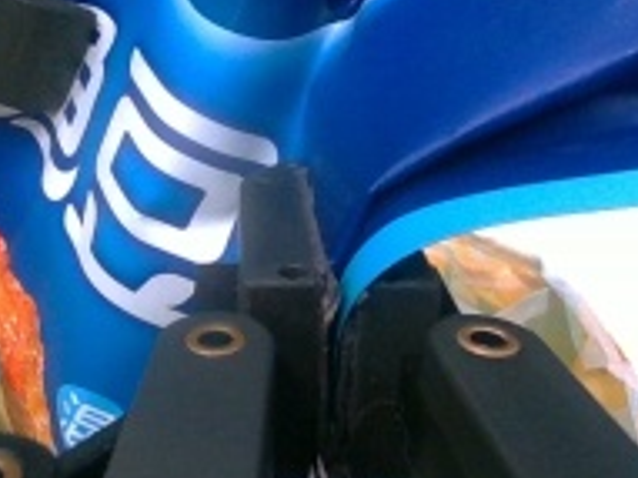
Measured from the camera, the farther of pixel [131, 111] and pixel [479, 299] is pixel [479, 299].
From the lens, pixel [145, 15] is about 9.9 cm away.
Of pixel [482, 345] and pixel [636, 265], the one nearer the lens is pixel [482, 345].
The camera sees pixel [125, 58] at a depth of 10.5 cm.
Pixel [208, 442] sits 5.6 cm from the camera.
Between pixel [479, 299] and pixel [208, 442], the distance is 18.1 cm.
